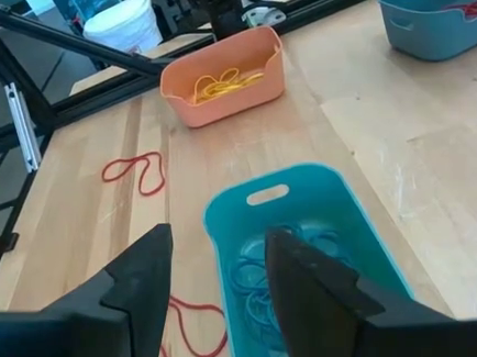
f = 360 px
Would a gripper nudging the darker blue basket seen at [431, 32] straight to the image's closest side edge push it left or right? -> right
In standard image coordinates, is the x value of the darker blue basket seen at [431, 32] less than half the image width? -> no
